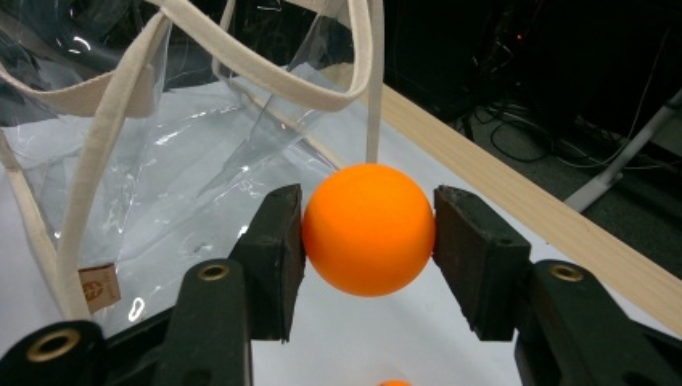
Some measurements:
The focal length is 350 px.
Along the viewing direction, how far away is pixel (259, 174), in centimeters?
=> 34.3 centimeters
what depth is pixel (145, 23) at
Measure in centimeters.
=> 29.6 centimeters
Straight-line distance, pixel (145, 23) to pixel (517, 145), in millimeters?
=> 1588 millimeters
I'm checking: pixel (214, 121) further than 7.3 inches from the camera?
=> yes
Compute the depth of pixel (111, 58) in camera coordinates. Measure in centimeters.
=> 30.3 centimeters
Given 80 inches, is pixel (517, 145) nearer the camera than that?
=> yes
